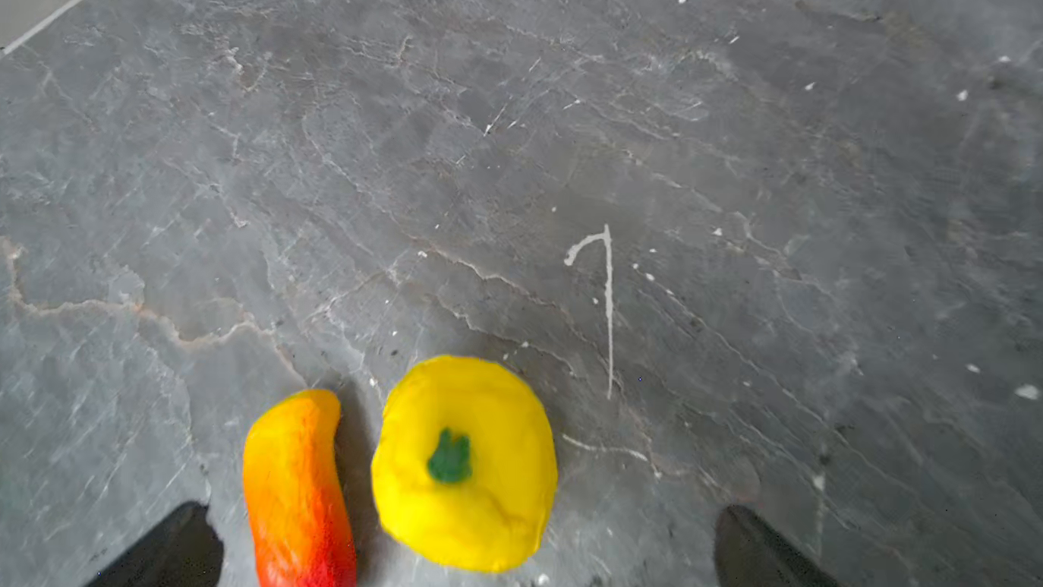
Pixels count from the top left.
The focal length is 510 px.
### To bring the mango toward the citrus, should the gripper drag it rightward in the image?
yes

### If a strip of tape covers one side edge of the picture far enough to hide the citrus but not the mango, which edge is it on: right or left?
right

